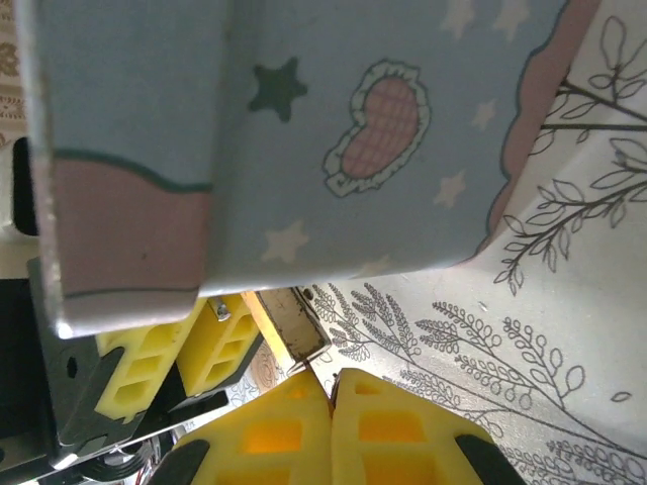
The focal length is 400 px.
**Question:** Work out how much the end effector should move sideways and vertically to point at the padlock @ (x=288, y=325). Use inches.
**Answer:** Left 0.4 inches / up 0.4 inches.

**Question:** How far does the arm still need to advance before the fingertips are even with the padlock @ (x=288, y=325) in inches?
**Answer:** 0.5 inches.

